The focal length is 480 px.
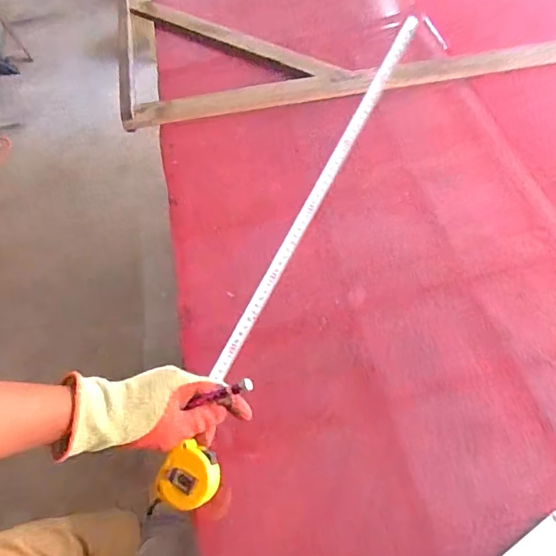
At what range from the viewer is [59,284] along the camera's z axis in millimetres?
1907

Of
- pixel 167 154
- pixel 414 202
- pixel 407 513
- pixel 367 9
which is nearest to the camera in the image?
pixel 407 513

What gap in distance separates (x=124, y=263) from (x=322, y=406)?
1543mm

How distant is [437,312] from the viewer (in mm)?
736

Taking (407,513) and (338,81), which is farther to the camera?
(338,81)

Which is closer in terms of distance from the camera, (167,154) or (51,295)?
(167,154)

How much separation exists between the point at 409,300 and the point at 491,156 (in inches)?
15.02

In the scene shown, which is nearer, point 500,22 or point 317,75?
point 317,75

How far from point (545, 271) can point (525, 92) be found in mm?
473

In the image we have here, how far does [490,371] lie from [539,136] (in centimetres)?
53.9

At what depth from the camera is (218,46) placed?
3.726 ft

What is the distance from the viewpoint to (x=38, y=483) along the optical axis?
1223 millimetres

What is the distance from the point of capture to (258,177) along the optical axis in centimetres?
92.7

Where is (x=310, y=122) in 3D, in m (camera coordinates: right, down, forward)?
(0.065, -0.312, 0.966)

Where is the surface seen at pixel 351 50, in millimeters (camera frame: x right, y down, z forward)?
(251, -778, 1643)

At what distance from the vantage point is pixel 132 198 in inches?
83.02

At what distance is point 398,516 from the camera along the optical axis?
58.5 cm

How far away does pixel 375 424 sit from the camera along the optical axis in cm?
65.0

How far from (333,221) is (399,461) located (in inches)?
16.00

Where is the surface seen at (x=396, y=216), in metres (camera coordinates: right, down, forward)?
(0.209, -0.108, 0.847)

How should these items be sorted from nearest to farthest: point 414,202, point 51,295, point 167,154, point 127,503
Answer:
point 414,202, point 167,154, point 127,503, point 51,295

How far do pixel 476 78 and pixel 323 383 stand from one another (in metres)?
0.79

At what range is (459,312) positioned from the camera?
73.6cm
